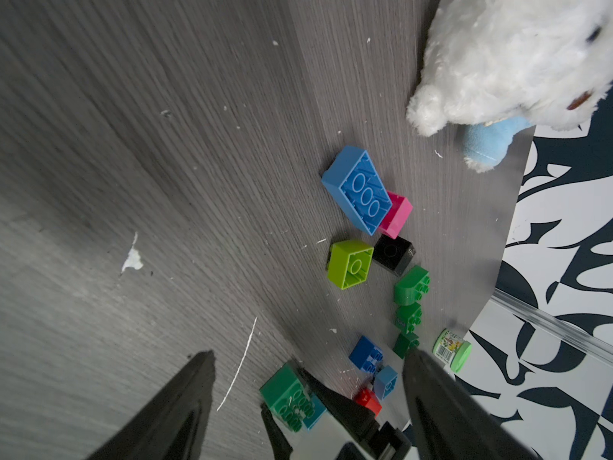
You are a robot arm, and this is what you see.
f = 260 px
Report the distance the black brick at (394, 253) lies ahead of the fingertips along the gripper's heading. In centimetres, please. 15.2 cm.
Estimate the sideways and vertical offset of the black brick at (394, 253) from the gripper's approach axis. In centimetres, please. You'd move 8.7 cm right and 5.3 cm down.
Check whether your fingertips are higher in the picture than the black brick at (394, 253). No.
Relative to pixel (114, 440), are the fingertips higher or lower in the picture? In the picture, the fingertips appear higher than pixel (114, 440).
